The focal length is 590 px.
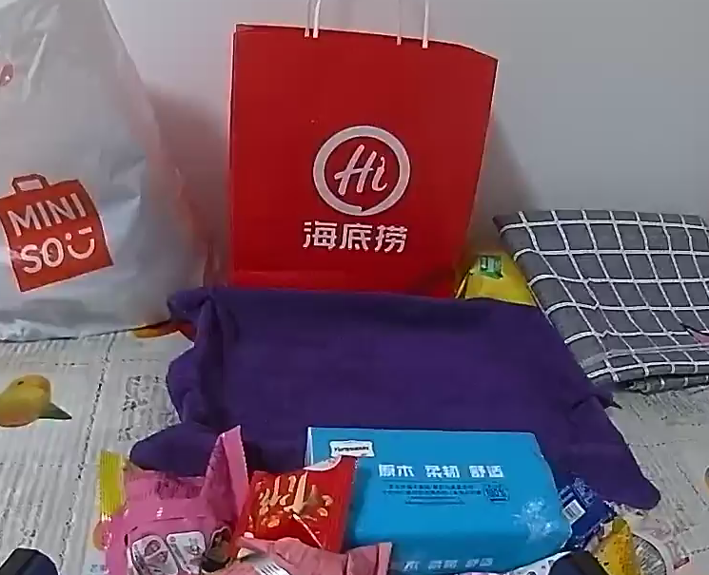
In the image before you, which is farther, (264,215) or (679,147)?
(679,147)

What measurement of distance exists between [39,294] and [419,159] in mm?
354

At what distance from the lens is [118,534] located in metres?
0.284

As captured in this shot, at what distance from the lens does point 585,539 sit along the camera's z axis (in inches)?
14.05

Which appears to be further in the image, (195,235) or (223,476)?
(195,235)

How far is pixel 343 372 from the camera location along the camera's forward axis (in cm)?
50.1

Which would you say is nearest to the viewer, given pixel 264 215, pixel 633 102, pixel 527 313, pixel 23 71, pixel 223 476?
pixel 223 476

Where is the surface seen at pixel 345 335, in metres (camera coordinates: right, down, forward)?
(-0.008, 0.045, 0.548)

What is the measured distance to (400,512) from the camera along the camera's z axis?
30.2 cm

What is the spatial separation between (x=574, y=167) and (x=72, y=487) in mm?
647

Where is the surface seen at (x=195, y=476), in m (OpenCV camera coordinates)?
(-0.101, 0.119, 0.348)

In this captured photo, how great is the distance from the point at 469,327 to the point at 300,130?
24.8cm

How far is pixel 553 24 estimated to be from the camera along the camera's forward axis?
60.2 cm

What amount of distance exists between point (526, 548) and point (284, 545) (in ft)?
0.490

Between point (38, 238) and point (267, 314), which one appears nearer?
point (38, 238)

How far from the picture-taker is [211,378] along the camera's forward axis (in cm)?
44.1

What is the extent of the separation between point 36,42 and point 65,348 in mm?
278

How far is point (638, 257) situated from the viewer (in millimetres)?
660

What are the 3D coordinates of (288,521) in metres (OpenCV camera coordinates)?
(-0.032, 0.116, 0.274)

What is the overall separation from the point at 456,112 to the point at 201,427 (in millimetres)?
339

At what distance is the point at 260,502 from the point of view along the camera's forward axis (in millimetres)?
297

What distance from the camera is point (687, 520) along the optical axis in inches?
15.40

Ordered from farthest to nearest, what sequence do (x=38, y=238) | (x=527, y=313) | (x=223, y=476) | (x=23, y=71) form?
(x=527, y=313) > (x=38, y=238) > (x=23, y=71) > (x=223, y=476)
